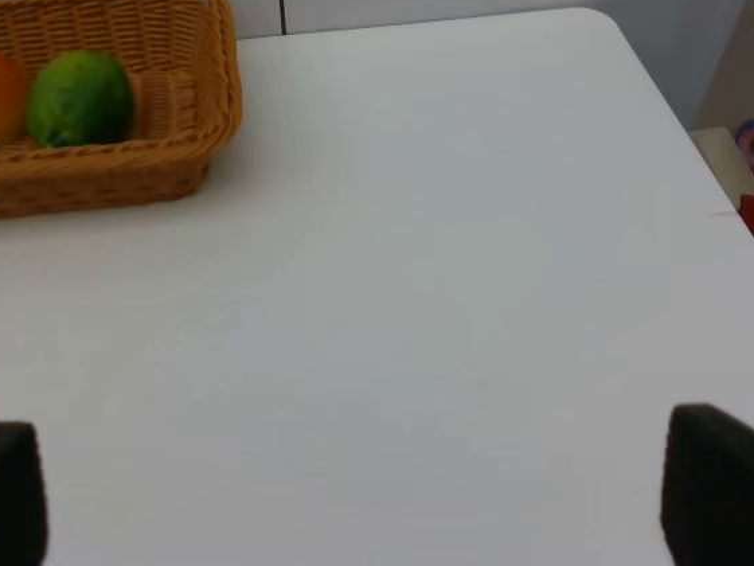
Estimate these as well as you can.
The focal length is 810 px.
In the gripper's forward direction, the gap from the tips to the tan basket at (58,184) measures 0.37 metres.
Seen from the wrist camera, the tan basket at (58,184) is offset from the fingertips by 0.16 metres left.
